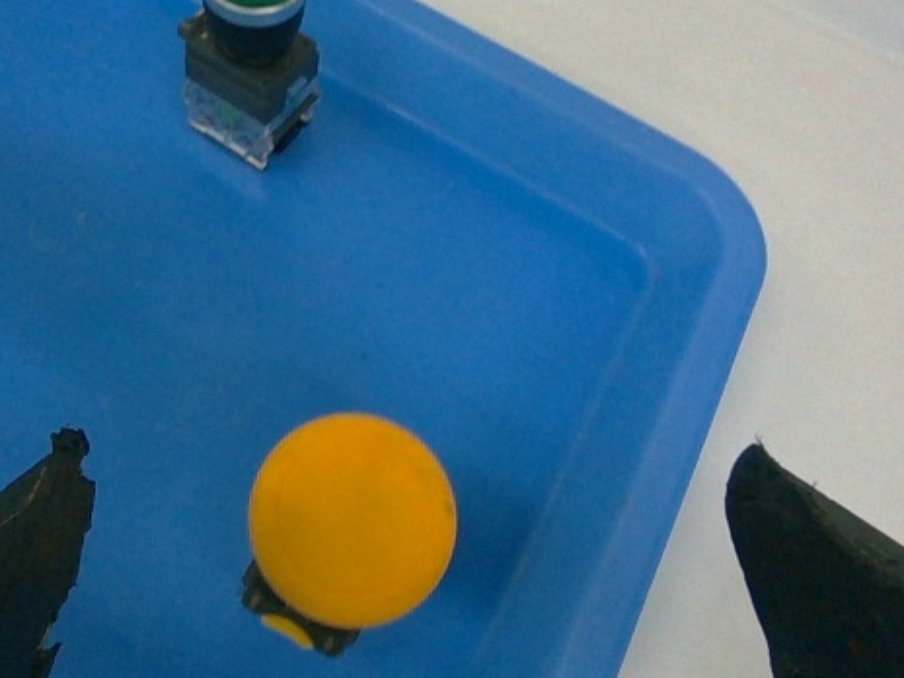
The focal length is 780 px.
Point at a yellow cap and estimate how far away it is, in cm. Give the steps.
Location: (349, 519)
Edge pixels: (278, 444), (428, 594)
Size in the image = √((428 − 278)² + (594 − 444)²) = 212 px
True size ≈ 3.7 cm
Depth = focal length × true size / size in the image = 780 × 3.7 / 212 = 13.6 cm
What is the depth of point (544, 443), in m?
0.233
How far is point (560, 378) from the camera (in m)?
0.244
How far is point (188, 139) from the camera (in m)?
0.265
